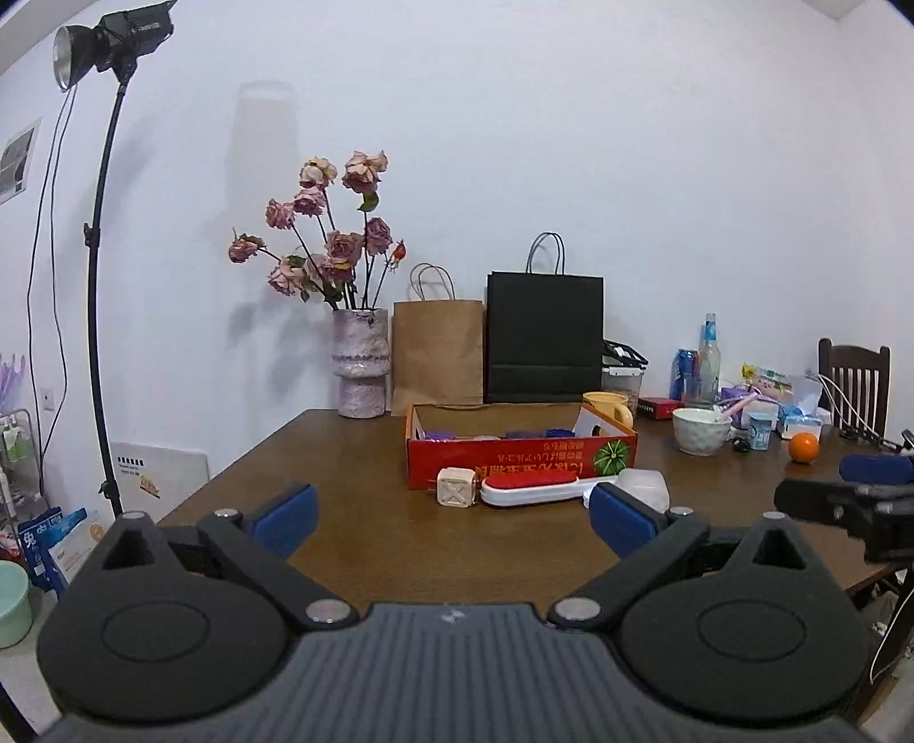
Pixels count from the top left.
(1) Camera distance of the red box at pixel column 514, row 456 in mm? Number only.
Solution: 551
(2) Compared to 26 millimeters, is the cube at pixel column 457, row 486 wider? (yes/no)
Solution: yes
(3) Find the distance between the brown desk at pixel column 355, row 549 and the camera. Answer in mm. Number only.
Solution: 400
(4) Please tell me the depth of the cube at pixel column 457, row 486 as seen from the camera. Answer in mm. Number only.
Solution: 498
